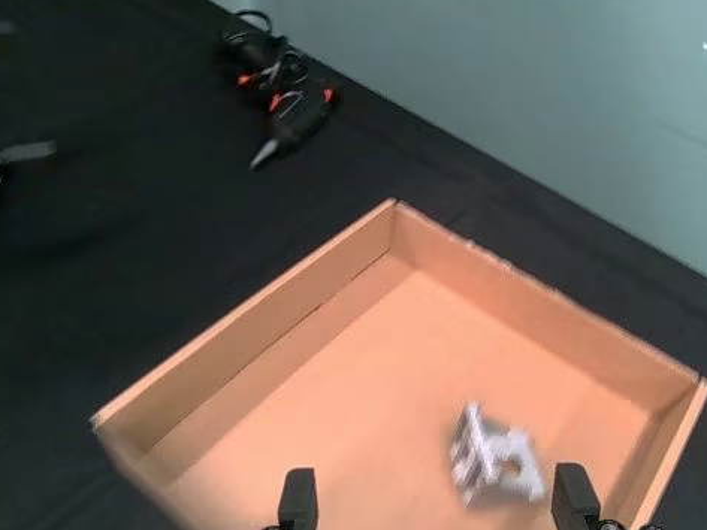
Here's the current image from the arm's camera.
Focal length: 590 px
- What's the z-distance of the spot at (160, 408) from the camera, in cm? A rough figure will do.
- 27cm, roughly.
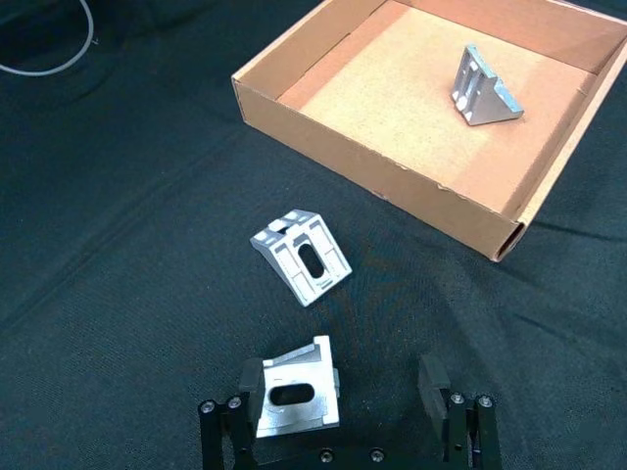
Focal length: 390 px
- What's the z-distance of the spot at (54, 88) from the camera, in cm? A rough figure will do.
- 32cm, roughly.
